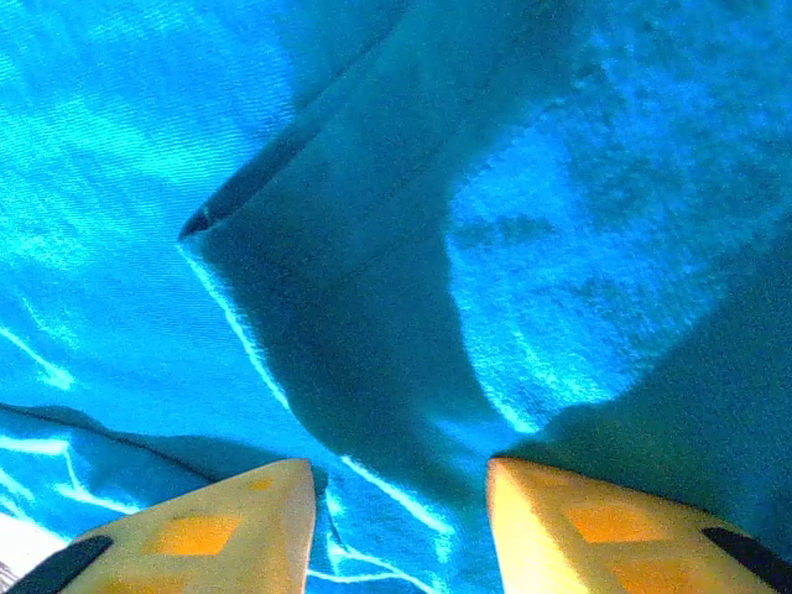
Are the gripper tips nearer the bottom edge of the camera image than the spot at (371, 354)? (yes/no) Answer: Yes.
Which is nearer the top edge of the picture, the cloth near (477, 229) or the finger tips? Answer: The cloth near (477, 229).
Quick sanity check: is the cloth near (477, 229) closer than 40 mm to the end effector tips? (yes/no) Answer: No.
